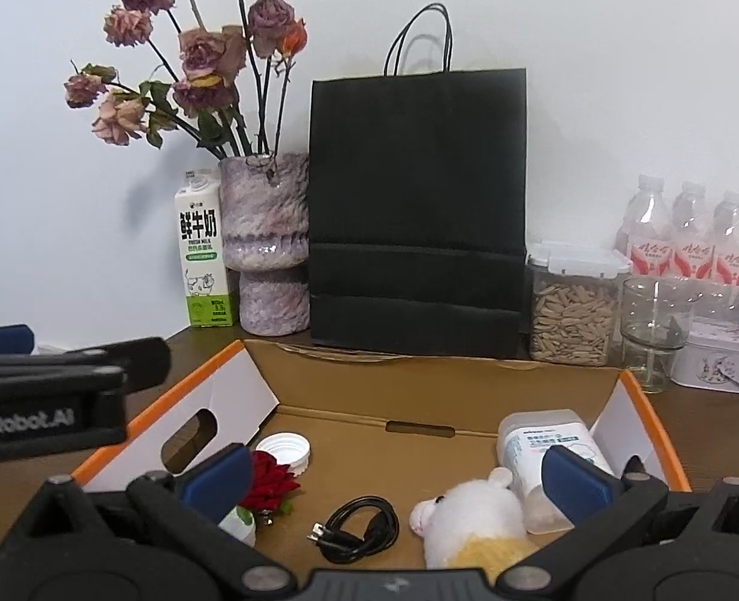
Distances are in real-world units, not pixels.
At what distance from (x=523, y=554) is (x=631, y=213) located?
446 mm

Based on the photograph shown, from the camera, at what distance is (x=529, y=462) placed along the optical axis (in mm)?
251

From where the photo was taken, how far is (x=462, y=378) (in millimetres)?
343

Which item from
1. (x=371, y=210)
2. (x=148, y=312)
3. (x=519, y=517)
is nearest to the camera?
(x=519, y=517)

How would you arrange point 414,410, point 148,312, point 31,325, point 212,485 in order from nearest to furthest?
point 212,485
point 414,410
point 148,312
point 31,325

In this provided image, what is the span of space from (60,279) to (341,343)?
0.833 metres

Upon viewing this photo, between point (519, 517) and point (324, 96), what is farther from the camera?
point (324, 96)

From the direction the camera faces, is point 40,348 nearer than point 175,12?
No

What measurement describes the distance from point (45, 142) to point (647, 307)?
123.2cm

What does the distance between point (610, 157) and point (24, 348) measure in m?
0.608

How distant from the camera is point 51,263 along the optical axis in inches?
36.18

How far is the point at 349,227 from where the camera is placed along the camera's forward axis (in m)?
0.514

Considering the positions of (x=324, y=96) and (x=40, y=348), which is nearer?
(x=324, y=96)

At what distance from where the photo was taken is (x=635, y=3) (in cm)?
40.4

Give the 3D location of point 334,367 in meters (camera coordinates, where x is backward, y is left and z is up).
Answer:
(-0.375, 0.030, -0.056)

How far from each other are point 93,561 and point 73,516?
20 mm

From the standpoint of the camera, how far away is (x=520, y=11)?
0.465m

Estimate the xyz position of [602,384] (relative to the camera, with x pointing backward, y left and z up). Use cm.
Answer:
(-31.1, -18.2, -6.3)

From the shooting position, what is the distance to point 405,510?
0.274 metres

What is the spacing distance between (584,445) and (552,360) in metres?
0.234

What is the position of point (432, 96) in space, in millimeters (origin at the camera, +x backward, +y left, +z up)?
(-444, -64, 223)

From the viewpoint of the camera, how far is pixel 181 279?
77.1 centimetres

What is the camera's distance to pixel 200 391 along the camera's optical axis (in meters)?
0.319
